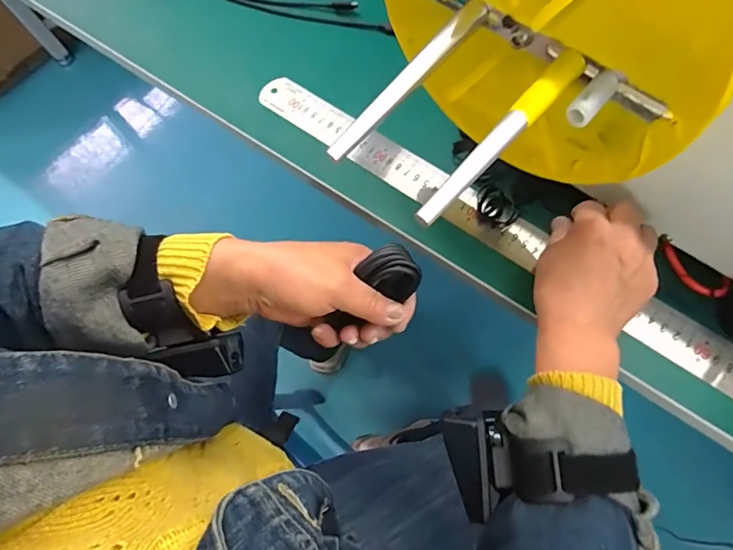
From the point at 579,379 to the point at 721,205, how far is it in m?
0.152

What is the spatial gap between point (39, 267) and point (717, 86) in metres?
0.362

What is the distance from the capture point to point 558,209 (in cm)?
35.4

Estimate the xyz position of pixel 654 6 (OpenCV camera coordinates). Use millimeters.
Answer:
(118, -109, 179)

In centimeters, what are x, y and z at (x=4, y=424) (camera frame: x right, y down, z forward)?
(-12.0, 5.0, 16.3)

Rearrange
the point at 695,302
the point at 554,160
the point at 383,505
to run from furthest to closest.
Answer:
the point at 383,505
the point at 695,302
the point at 554,160

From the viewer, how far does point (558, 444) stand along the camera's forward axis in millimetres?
254

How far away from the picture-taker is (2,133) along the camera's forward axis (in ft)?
5.853

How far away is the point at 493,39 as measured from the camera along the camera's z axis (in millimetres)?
249

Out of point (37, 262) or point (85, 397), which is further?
point (37, 262)

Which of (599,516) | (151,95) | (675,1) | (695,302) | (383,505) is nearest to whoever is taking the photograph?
(675,1)

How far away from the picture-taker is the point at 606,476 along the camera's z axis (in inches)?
9.75

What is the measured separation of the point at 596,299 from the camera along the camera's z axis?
28.7cm

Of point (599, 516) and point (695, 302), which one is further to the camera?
point (695, 302)

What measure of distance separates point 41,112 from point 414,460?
1941 mm

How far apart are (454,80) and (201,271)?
0.200 meters

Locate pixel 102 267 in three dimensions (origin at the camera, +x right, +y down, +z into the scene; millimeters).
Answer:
(-155, -4, 284)

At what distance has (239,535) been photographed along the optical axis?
0.194 m

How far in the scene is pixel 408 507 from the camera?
1.532 ft

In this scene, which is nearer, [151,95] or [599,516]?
[599,516]

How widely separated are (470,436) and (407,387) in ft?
2.538

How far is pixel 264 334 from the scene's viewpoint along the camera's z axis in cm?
62.6

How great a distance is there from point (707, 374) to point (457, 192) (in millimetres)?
258
